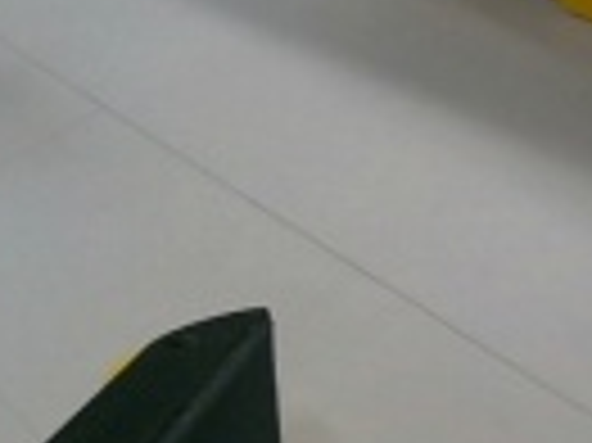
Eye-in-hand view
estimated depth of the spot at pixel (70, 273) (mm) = 317
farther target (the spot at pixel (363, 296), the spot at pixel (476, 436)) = spot at pixel (363, 296)
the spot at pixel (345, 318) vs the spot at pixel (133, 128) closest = spot at pixel (345, 318)
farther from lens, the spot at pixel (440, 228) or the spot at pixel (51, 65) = spot at pixel (51, 65)
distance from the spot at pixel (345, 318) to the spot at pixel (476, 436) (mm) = 57
